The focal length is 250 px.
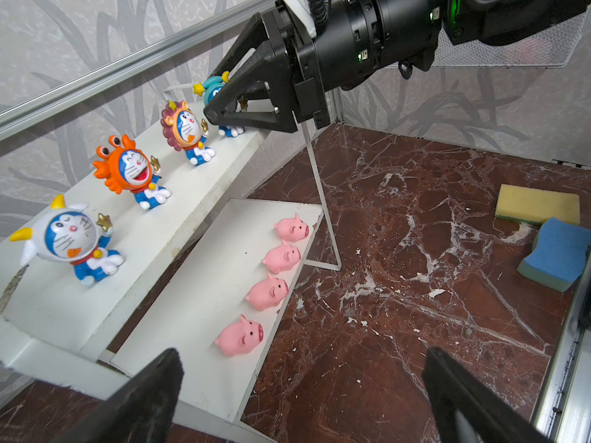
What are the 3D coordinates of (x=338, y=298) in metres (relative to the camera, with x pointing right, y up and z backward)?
(0.082, -0.136, -0.466)

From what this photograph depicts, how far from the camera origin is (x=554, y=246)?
38.1 cm

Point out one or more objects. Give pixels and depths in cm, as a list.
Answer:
- teal figurine [215, 82]: 22.2 cm

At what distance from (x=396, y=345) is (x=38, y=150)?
27.73 inches

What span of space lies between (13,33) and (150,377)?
2.012 ft

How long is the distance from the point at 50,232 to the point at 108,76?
48.7 cm

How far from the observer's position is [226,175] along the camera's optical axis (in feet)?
0.67

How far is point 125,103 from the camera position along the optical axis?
0.53 m

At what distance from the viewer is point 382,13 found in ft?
0.60

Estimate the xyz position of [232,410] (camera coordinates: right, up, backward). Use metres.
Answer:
(-0.061, -0.173, -0.247)

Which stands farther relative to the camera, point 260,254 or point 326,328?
point 326,328

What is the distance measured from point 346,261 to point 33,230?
45.8cm

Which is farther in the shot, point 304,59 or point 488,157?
point 488,157

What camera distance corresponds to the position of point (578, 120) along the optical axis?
1.673 ft

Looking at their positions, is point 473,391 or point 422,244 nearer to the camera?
point 473,391

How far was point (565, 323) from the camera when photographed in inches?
13.40

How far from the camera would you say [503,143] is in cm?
63.3

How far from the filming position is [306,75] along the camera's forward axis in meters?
0.18
